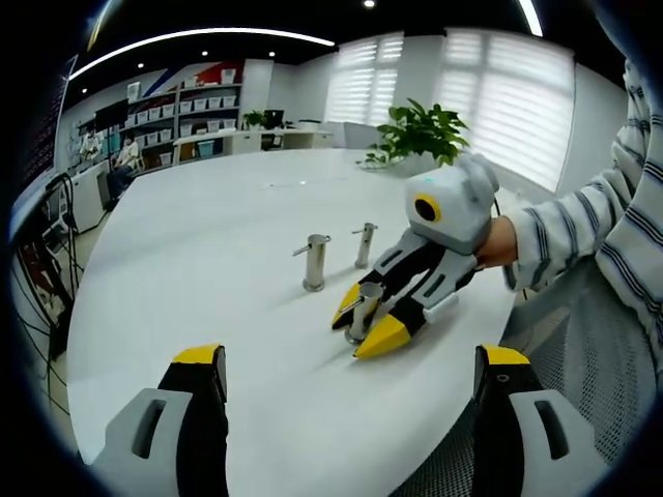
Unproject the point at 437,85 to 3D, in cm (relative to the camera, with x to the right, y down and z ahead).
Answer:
(114.9, -211.7, 199.2)

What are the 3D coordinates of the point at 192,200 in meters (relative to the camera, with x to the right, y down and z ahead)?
(-0.372, -0.126, 0.421)

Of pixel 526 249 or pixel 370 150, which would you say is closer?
pixel 526 249

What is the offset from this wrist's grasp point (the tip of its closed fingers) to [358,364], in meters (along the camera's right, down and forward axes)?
(0.008, 0.043, 0.065)

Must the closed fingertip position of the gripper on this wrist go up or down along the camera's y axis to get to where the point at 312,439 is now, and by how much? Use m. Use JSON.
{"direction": "down", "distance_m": 0.080}

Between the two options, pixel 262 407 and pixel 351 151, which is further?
pixel 351 151

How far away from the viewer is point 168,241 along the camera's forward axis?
0.28 meters

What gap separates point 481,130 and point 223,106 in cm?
489.4

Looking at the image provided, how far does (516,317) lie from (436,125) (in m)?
0.88

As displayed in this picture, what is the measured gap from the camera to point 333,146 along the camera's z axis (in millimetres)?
3235

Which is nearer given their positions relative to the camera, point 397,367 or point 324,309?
point 397,367

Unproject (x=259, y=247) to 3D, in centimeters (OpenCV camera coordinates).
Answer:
(-12.9, -0.7, 30.6)

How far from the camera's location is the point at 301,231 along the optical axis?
1.190 ft

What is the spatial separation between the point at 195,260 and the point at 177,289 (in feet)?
0.20

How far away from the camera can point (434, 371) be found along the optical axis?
0.589 ft

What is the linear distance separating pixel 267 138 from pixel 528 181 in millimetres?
4070

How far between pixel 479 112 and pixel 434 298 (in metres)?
2.69

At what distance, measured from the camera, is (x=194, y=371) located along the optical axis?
65 mm

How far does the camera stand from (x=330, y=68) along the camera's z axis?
127.58 inches

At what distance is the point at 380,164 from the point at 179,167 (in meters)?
0.94

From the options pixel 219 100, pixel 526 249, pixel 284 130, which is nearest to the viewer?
pixel 526 249

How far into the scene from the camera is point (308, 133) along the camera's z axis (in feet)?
9.46

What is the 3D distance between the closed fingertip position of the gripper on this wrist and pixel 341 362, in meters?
0.08

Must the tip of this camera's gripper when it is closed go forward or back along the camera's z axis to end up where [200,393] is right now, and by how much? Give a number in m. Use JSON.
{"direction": "back", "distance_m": 0.060}

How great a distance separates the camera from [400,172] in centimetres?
93.3

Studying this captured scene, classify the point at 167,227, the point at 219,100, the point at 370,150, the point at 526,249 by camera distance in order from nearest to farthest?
the point at 526,249, the point at 167,227, the point at 370,150, the point at 219,100

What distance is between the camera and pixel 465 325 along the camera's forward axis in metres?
0.23
